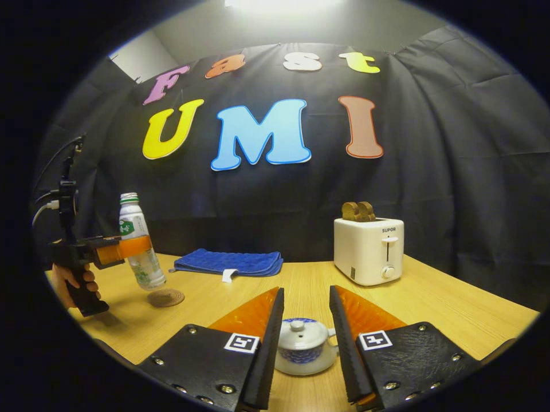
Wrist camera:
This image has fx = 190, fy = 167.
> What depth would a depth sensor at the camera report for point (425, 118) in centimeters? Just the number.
46.6
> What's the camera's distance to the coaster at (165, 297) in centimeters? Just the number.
30.2
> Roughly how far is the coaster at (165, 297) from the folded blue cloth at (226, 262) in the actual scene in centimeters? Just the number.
25.3
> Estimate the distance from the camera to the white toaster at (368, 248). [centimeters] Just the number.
33.2
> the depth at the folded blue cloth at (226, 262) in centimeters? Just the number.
53.5
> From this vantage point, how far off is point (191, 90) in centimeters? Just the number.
67.1
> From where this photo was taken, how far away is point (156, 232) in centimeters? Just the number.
67.7
